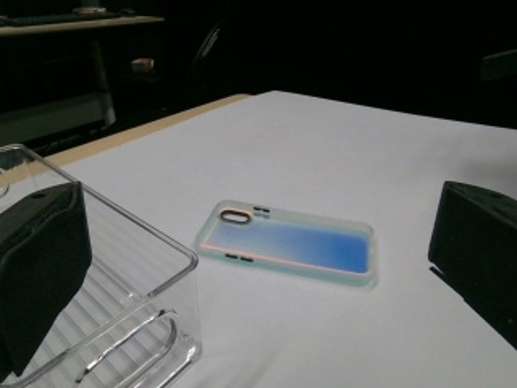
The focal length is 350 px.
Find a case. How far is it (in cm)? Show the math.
Location: (286, 246)
Edges: (204, 225), (376, 257)
Apparent size = √((376 − 204)² + (257 − 225)²) = 175 px
Physical size ≈ 15.4 cm
Distance = focal length × physical size / apparent size = 350 × 15.4 / 175 = 30.8 cm
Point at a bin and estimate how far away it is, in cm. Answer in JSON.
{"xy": [162, 243], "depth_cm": 20.9}
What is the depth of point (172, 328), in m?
0.19
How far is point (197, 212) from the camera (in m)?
0.36
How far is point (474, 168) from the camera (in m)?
0.43
